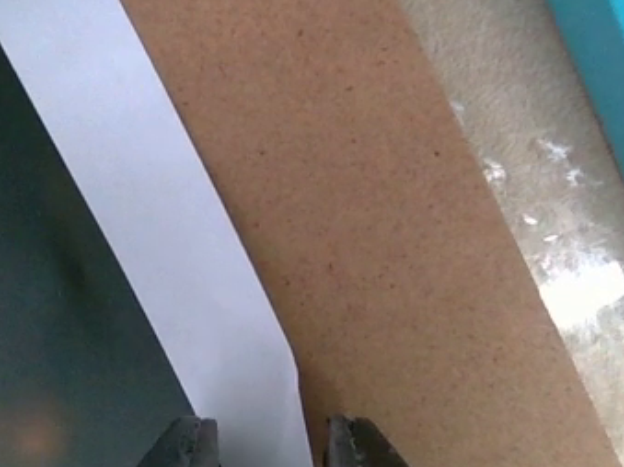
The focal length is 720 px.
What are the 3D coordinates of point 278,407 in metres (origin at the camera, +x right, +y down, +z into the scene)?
(-0.005, 0.024, 0.100)

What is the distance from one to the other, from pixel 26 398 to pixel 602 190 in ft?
0.28

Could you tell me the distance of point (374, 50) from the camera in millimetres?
89

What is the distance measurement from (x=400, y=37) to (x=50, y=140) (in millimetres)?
47

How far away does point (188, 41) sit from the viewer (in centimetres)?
8.9

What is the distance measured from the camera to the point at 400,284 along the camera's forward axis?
97 millimetres

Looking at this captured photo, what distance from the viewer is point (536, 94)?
95mm

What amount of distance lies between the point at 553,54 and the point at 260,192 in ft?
0.14

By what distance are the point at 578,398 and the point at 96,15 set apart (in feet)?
0.26

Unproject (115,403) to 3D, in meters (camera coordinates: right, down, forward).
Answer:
(-0.028, 0.024, 0.101)

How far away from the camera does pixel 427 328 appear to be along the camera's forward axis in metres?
0.10

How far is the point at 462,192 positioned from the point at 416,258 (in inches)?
0.41

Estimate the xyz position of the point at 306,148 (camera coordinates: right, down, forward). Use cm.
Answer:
(-0.1, -1.1, 9.2)

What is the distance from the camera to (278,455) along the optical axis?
10.2 cm

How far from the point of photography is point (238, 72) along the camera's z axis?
0.09m

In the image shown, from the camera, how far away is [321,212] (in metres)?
0.09

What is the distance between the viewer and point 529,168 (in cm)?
9.8

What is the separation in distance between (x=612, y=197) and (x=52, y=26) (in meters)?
0.08
